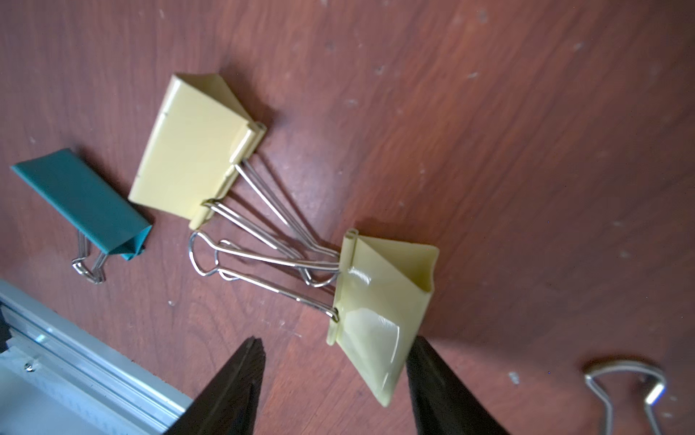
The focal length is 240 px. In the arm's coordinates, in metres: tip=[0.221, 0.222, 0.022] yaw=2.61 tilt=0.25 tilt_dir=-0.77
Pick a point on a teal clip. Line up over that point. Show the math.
Teal clip: pixel (107, 221)
Spot straight below the gripper: (342, 341)
Error right in the picture ≈ -0.107 m
Error up in the picture ≈ 0.038 m
Picture right, in the arm's axes = (cos(yaw), sin(yaw)) = (cos(2.61), sin(2.61)) = (-0.862, 0.507)
Picture up, in the arm's axes = (-sin(yaw), cos(yaw)) = (-0.507, -0.862)
Move = error right × picture right + error up × picture up = -0.107 × (-0.862, 0.507) + 0.038 × (-0.507, -0.862) = (0.073, -0.087) m
Goal = tip + move = (0.221, 0.222) + (0.073, -0.087) = (0.294, 0.135) m
Distance to move = √(0.073² + (-0.087)²) = 0.114 m
Lined up already (within 0.02 m)? 0.114 ≥ 0.02, so no
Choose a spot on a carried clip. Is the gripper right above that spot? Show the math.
Carried clip: pixel (206, 136)
Spot straight below the gripper: (342, 341)
Error right in the picture ≈ -0.045 m
Error up in the picture ≈ 0.074 m
Picture right, in the arm's axes = (cos(yaw), sin(yaw)) = (cos(2.61), sin(2.61)) = (-0.862, 0.507)
Picture up, in the arm's axes = (-sin(yaw), cos(yaw)) = (-0.507, -0.862)
Move = error right × picture right + error up × picture up = -0.045 × (-0.862, 0.507) + 0.074 × (-0.507, -0.862) = (0.001, -0.087) m
Goal = tip + move = (0.221, 0.222) + (0.001, -0.087) = (0.222, 0.135) m
Distance to move = √(0.001² + (-0.087)²) = 0.087 m
Lined up (within 0.02 m)? 0.087 ≥ 0.02, so no
